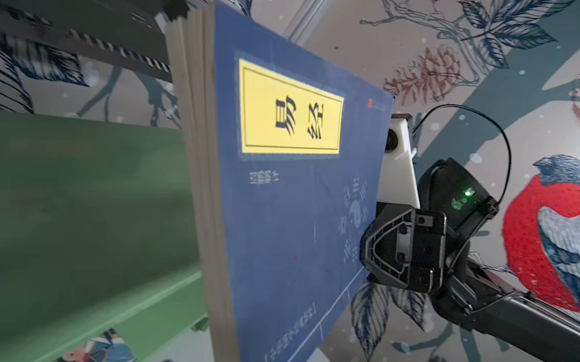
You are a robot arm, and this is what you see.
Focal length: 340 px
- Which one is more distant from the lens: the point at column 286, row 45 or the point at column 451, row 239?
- The more distant is the point at column 451, row 239.
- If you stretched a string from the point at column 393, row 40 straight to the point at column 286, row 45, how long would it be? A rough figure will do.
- They're about 73cm apart.
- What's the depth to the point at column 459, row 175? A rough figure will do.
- Estimated at 35cm.
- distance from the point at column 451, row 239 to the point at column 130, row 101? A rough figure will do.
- approx 60cm
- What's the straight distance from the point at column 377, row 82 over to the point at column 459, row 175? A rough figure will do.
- Roughly 48cm in a straight line.
